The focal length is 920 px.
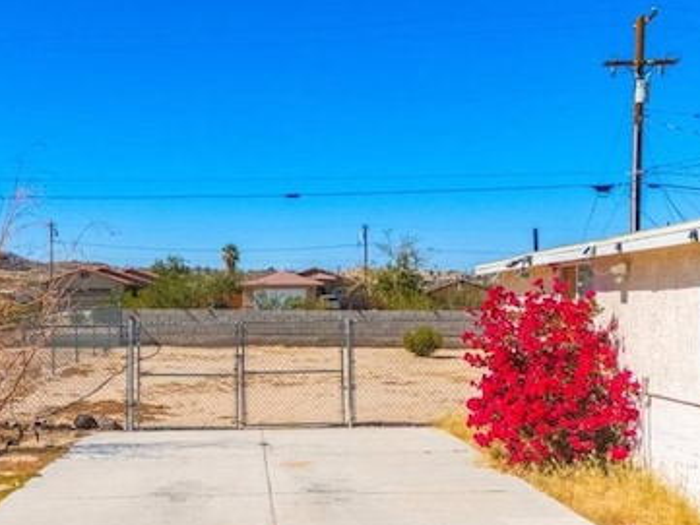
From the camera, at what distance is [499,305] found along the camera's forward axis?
35.2ft

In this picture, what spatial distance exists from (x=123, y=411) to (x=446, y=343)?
21.0 metres

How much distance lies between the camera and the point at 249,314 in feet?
125

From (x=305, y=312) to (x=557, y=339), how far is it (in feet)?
92.9

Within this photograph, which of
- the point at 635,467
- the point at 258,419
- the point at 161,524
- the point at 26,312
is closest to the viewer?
the point at 161,524

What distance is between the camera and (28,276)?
13.5 meters

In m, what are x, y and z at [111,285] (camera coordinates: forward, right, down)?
(66.22, -17.56, 1.70)

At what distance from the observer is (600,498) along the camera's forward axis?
8.38m

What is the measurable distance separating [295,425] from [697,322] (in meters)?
7.03

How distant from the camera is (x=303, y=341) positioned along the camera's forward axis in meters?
36.9

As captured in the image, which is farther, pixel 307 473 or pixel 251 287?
pixel 251 287

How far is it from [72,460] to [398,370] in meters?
16.6

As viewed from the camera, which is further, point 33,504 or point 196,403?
point 196,403

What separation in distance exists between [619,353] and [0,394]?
790 cm

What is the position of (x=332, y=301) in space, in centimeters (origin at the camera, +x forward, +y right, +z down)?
(5366, -105, 229)

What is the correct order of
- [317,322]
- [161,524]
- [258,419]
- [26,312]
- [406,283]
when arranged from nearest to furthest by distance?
[161,524] < [26,312] < [258,419] < [317,322] < [406,283]

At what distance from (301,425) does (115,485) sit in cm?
504

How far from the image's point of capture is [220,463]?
33.9 feet

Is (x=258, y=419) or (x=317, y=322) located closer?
(x=258, y=419)

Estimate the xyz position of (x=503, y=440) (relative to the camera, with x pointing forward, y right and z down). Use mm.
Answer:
(10309, 1697, 1994)

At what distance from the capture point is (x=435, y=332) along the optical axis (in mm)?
33597

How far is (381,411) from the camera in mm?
16635

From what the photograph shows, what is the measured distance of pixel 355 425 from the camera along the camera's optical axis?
13.7m
